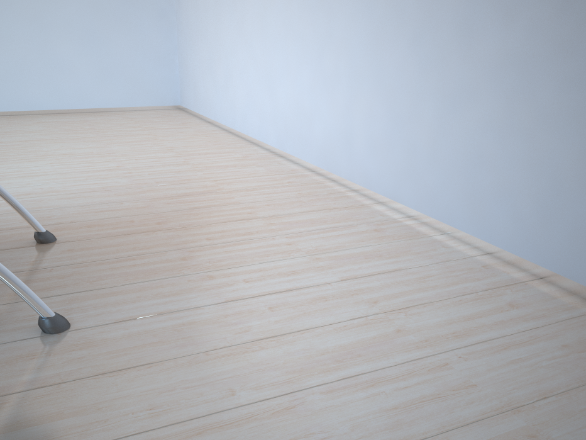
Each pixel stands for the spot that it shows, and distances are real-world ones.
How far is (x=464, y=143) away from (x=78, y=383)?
5.31 feet

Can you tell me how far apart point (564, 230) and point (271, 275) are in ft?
3.19

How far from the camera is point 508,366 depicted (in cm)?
140

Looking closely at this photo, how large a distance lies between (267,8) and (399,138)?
68.2 inches

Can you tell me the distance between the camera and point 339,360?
141 centimetres

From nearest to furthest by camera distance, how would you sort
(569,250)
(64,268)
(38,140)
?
(569,250) → (64,268) → (38,140)

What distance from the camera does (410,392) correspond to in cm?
129

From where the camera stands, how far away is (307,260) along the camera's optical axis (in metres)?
2.04

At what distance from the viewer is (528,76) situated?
1.87 meters

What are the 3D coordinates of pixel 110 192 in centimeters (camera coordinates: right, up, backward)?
(-95, 14, -291)

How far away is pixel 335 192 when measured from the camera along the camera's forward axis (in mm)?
2968

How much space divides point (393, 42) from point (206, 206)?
1155mm

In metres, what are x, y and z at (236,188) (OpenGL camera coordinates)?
(-0.30, 0.17, -3.02)

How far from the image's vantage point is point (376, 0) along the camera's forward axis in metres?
2.61

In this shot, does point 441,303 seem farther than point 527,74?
No

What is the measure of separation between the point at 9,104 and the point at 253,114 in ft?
9.61

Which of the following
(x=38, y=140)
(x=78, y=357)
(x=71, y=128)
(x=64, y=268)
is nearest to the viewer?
(x=78, y=357)

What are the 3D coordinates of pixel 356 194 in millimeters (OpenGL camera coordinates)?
(333, 136, -2937)

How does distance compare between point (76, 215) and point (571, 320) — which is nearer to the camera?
point (571, 320)

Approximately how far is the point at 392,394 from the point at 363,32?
1.97m

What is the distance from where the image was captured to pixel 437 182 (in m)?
2.36

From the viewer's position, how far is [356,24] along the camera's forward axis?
110 inches
